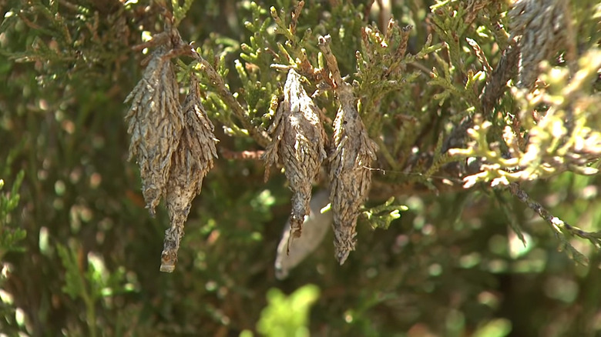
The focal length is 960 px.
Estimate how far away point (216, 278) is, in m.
0.295
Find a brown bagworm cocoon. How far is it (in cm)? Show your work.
Location: (297, 146)
Endpoints: (289, 248), (293, 69)
Size in pixels = sqrt((293 - 289)^2 + (248 - 69)^2) = 179 px
Actual size ≈ 4.1 cm
Distance = focal length * actual size / size in pixels = 960 * 4.1 / 179 = 22.0 cm
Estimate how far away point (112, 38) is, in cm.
25.3
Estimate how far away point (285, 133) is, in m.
0.221
